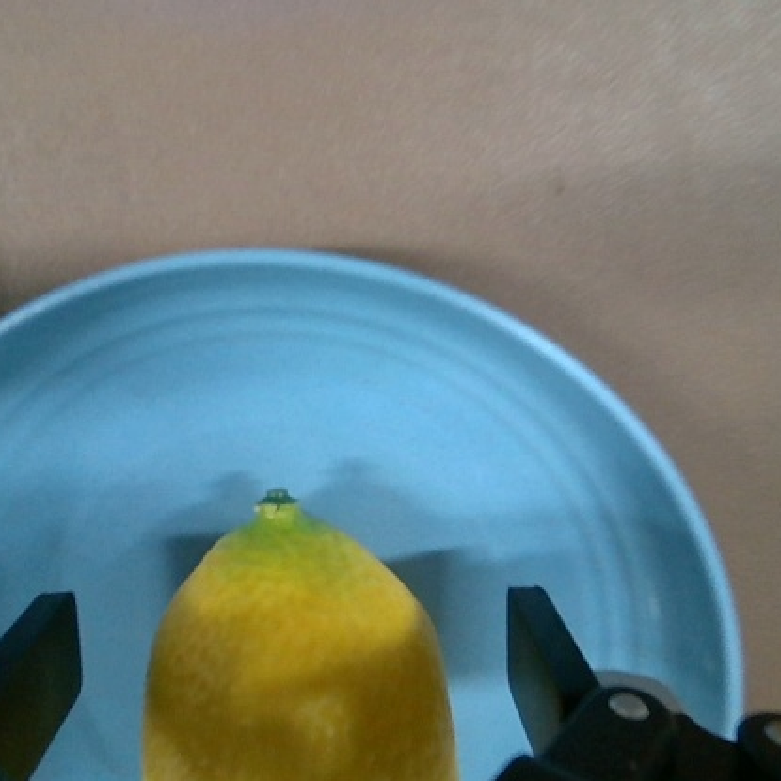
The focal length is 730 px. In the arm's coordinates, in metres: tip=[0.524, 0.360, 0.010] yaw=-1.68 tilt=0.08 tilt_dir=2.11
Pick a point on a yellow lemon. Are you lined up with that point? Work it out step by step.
Yellow lemon: at (298, 661)
Going straight down, the gripper lands at: (295, 599)
Error right in the image ≈ 0.005 m
Error up in the image ≈ 0.013 m, ignoring height (the point only appears below the landing spot because of the viewpoint)
Image right, in the arm's axes = (cos(yaw), sin(yaw)) = (cos(-1.68), sin(-1.68)) = (-0.109, -0.994)
Image up, in the arm's axes = (-sin(yaw), cos(yaw)) = (0.994, -0.109)
Move = error right × image right + error up × image up = 0.005 × (-0.109, -0.994) + 0.013 × (0.994, -0.109) = (0.012, -0.006) m
Goal = tip + move = (0.524, 0.360) + (0.012, -0.006) = (0.536, 0.354) m
Length of the move = √(0.012² + (-0.006)²) = 0.013 m
Lined up (within 0.02 m)? 0.013 < 0.02, so yes
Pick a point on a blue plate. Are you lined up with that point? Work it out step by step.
Blue plate: at (113, 426)
Going straight down, the gripper lands at: (295, 599)
Error right in the image ≈ -0.041 m
Error up in the image ≈ 0.040 m
Image right, in the arm's axes = (cos(yaw), sin(yaw)) = (cos(-1.68), sin(-1.68)) = (-0.109, -0.994)
Image up, in the arm's axes = (-sin(yaw), cos(yaw)) = (0.994, -0.109)
Move = error right × image right + error up × image up = -0.041 × (-0.109, -0.994) + 0.040 × (0.994, -0.109) = (0.044, 0.036) m
Goal = tip + move = (0.524, 0.360) + (0.044, 0.036) = (0.568, 0.396) m
Length of the move = √(0.044² + 0.036²) = 0.057 m
Lined up (within 0.02 m)? 0.057 ≥ 0.02, so no
